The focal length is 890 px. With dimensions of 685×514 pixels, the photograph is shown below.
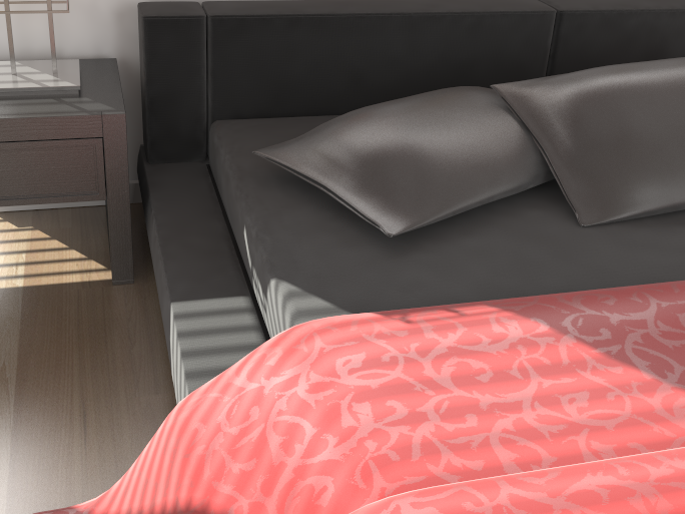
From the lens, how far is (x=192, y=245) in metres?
1.87

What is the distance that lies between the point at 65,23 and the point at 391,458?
1528 millimetres

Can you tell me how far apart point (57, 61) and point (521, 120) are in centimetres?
109

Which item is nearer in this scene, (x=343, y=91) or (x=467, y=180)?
(x=467, y=180)

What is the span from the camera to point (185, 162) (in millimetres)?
2237

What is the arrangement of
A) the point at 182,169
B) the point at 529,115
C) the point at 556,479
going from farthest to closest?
the point at 182,169, the point at 529,115, the point at 556,479

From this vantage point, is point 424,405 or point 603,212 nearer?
point 424,405

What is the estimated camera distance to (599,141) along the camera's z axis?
184 centimetres

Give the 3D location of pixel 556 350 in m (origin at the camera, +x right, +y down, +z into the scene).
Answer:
(0.32, 0.14, 1.35)

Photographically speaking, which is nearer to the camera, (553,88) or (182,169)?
(553,88)

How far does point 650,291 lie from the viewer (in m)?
1.51

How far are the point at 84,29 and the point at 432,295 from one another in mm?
1217

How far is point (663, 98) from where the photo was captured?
190cm

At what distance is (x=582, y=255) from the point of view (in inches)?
66.1

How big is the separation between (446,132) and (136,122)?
93 cm

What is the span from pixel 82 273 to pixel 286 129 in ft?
1.96

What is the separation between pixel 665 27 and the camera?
2.42 metres

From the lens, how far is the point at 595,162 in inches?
72.2

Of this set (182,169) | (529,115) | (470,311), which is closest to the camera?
(470,311)

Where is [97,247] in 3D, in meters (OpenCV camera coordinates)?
(-0.61, -0.02, 2.21)

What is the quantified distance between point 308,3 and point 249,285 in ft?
2.61

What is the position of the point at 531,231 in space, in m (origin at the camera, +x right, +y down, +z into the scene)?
(0.37, -0.05, 1.75)

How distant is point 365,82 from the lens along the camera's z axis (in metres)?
2.26
